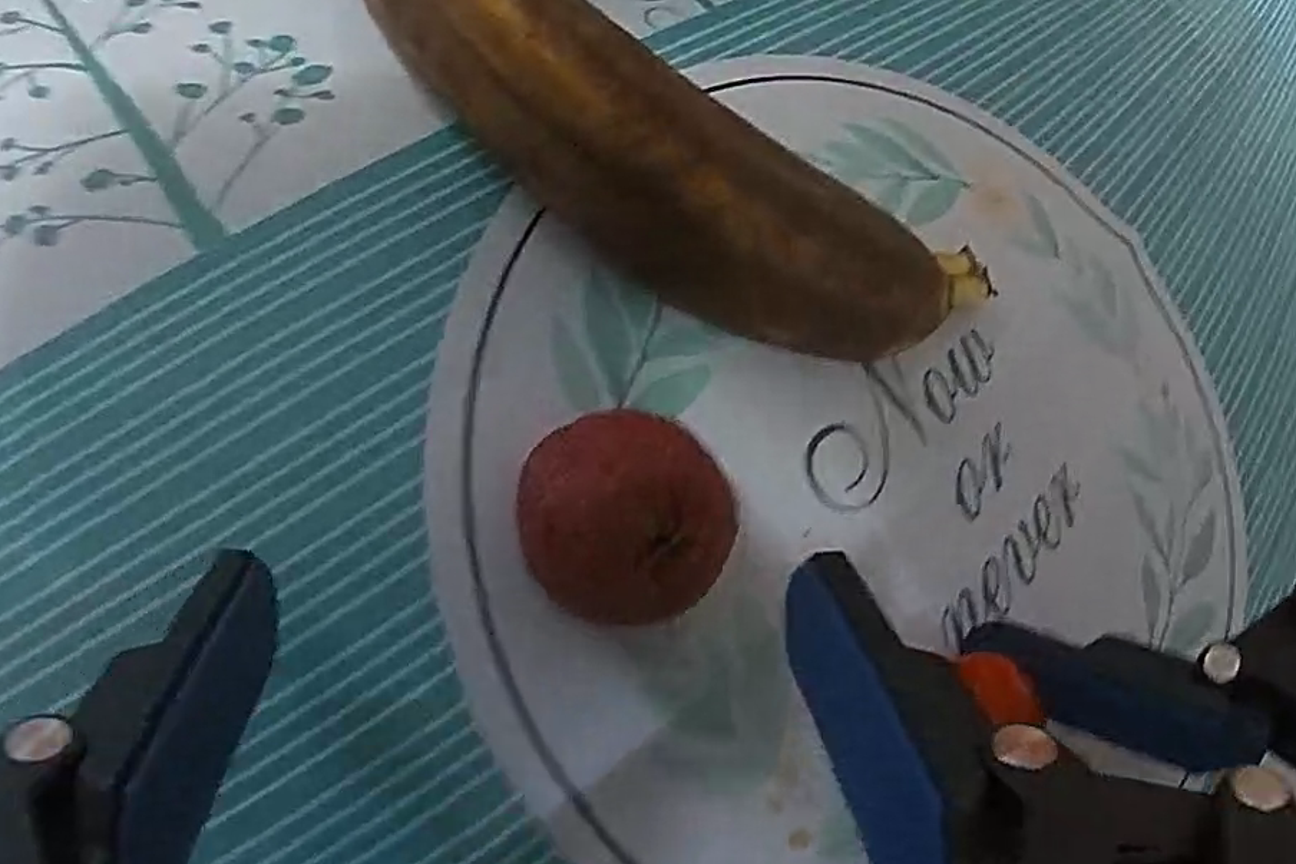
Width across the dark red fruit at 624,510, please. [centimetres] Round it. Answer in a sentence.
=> The true width of the dark red fruit at 624,510 is 3 cm.
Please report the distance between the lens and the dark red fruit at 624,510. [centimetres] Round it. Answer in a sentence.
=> Seen from the camera, the dark red fruit at 624,510 lies at a depth of 12 cm.
